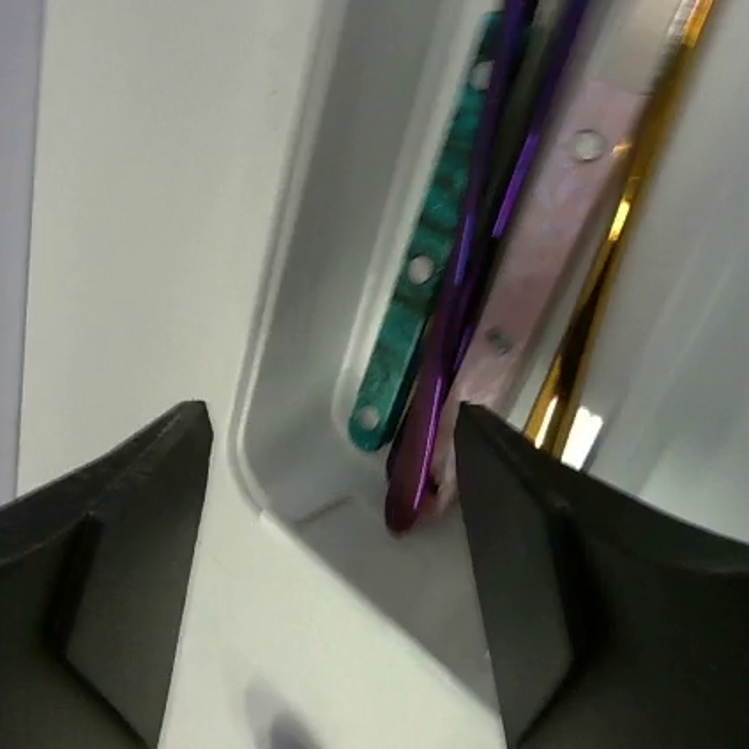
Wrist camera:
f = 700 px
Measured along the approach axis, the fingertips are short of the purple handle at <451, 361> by 2.1 centimetres.
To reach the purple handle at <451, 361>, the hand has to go right.
